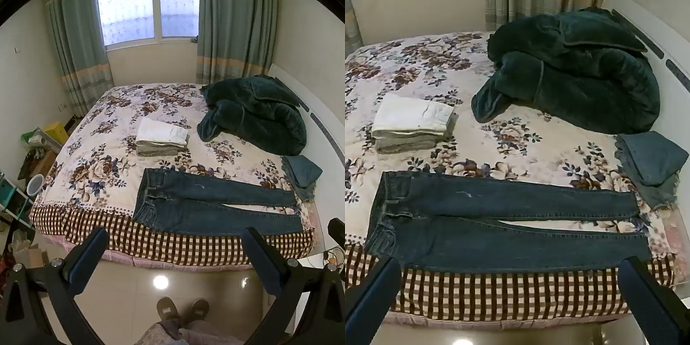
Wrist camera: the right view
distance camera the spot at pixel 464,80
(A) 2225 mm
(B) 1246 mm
(B)
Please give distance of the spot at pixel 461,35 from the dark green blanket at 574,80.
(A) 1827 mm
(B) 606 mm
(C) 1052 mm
(C)
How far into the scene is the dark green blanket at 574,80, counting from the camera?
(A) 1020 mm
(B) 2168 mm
(A)
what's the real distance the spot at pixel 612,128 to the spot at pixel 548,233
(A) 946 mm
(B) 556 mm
(B)
